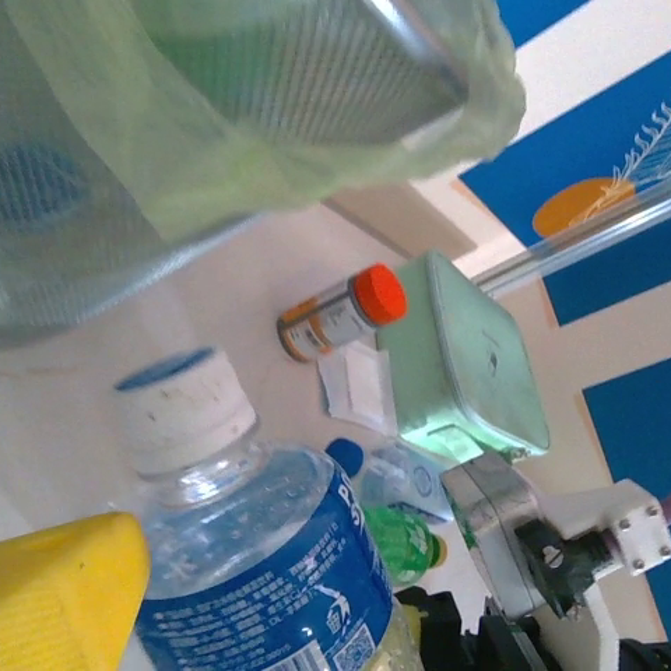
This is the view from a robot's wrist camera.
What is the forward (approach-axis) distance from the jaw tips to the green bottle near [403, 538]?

24.6 centimeters

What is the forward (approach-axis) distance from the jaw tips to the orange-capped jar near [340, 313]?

35.5 centimeters

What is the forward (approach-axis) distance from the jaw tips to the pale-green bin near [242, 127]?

10.1 centimeters

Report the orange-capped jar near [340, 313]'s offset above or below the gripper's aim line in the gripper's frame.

11.3 centimeters down

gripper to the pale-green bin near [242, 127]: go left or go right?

left

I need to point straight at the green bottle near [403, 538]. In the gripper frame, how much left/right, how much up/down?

0.9 centimeters left, 25.6 centimeters down

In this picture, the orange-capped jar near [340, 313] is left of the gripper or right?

left

